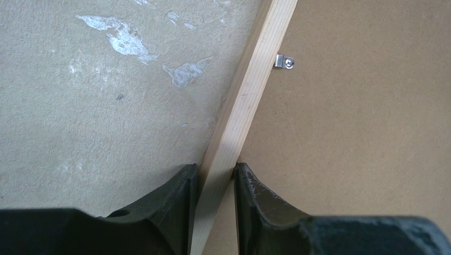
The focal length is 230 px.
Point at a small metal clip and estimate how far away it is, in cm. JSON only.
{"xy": [284, 62], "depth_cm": 15.4}
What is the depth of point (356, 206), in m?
0.189
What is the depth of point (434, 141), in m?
0.200
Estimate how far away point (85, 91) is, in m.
0.127
